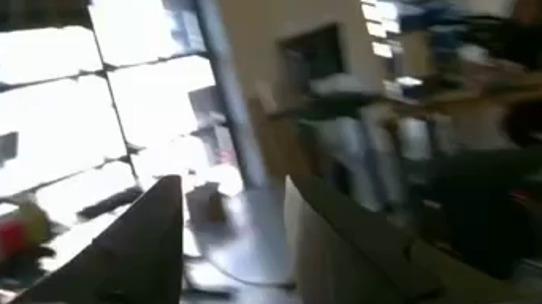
Input: For this image, determine the depth of pixel (233, 149).
Output: 5.71 meters
Input: For this image, determine the depth of pixel (352, 10).
Output: 5.30 meters
Input: For this image, determine the depth of pixel (200, 78).
Output: 5.45 meters
Input: For this image, determine the depth of pixel (30, 67).
Output: 3.82 meters
Input: For this image, determine the depth of pixel (246, 3).
Output: 5.43 meters
